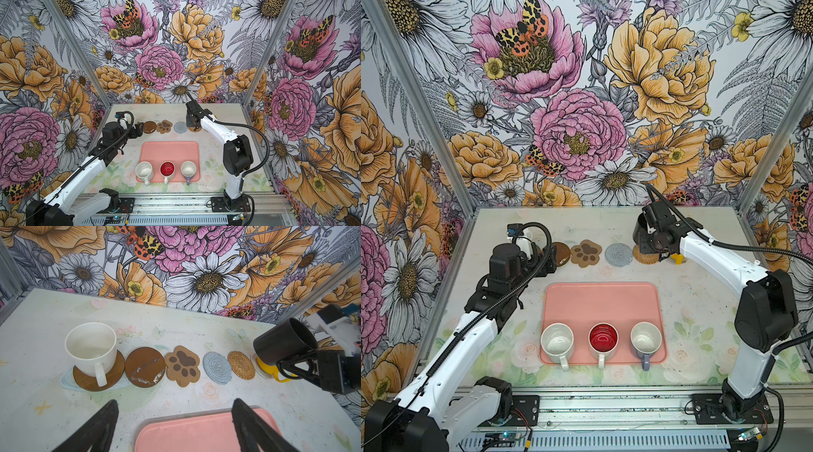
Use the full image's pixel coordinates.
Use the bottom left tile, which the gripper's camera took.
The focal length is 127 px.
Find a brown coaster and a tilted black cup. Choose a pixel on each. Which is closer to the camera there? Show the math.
Brown coaster: at (144, 367), depth ≈ 34.2 cm
Tilted black cup: at (281, 343), depth ≈ 28.9 cm
Depths: 28.9 < 34.2
Closer to the camera: tilted black cup
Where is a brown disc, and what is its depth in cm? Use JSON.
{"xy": [88, 380], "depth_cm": 28.3}
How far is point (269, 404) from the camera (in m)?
0.404
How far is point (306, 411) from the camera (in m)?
0.429
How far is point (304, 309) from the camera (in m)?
0.671
